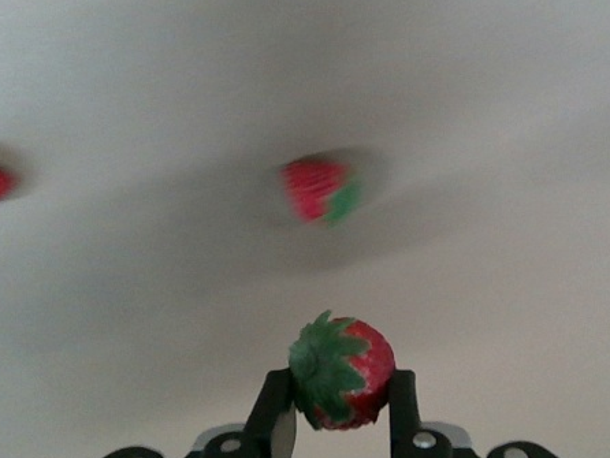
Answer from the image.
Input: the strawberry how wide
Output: 3.0 cm
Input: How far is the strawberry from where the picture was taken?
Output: 14.8 cm
